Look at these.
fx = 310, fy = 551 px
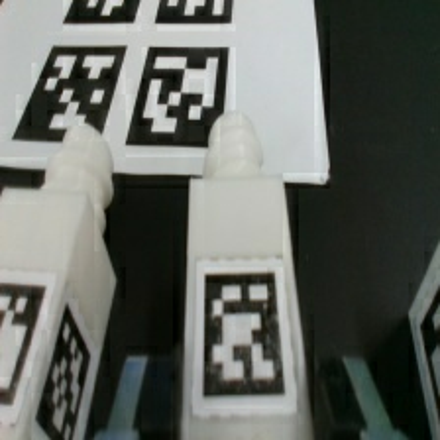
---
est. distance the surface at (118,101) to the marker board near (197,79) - 4.3 centimetres
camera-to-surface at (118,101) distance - 16.9 centimetres
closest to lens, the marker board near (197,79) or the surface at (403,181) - the surface at (403,181)
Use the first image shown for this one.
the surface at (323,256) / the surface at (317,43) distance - 8.3 centimetres
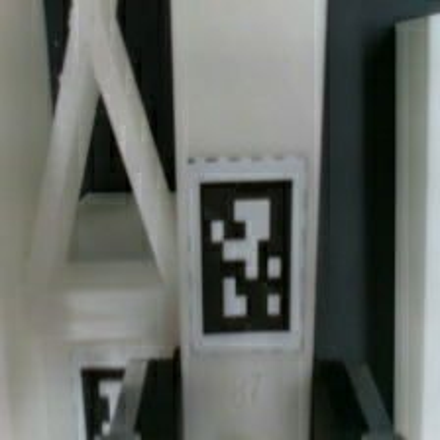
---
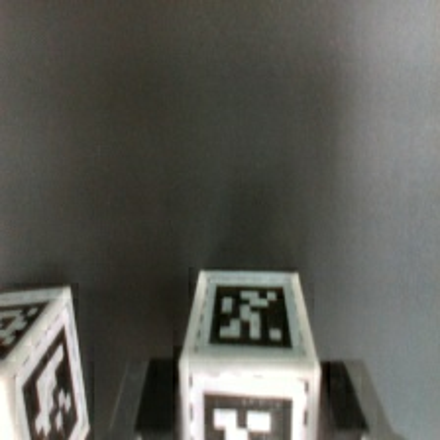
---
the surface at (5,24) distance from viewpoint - 9.1 centimetres
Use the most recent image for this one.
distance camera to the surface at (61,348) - 9.7 centimetres
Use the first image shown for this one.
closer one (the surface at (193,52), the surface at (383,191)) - the surface at (383,191)
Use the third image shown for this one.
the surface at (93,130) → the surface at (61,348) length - 3.9 centimetres
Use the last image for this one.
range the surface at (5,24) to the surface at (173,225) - 5.9 centimetres
